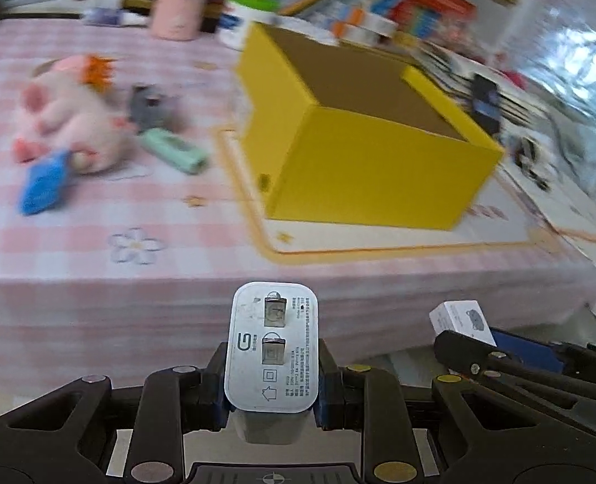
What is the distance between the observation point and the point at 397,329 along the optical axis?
1.571 feet

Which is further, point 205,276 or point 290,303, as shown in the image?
point 205,276

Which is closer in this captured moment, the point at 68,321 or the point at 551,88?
the point at 68,321

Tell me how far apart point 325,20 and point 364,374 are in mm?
905

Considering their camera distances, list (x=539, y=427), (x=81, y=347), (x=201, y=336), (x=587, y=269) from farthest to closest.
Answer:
(x=587, y=269), (x=201, y=336), (x=81, y=347), (x=539, y=427)

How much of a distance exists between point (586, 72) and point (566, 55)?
0.249m

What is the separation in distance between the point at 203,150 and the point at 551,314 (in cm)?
71.1

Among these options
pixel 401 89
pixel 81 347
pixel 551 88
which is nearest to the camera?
pixel 81 347

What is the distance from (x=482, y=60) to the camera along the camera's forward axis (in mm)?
1015

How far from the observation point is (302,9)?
0.832m

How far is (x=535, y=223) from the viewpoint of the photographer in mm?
626

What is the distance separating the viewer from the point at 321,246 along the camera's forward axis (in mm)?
380

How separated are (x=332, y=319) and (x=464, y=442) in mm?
339

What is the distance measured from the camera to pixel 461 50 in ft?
3.222

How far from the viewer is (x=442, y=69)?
824mm

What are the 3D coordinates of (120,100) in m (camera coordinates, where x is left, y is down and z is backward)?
(0.210, -0.172, -0.446)

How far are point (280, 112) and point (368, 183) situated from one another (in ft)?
0.342

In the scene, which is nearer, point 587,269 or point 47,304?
point 47,304

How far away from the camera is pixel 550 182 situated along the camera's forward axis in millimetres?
794

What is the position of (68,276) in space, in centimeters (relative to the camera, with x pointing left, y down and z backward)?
(16.1, 2.4, -26.1)

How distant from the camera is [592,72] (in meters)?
1.576

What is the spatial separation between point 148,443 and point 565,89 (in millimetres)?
2179

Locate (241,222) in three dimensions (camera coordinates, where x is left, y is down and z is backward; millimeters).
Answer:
(50, -17, -364)
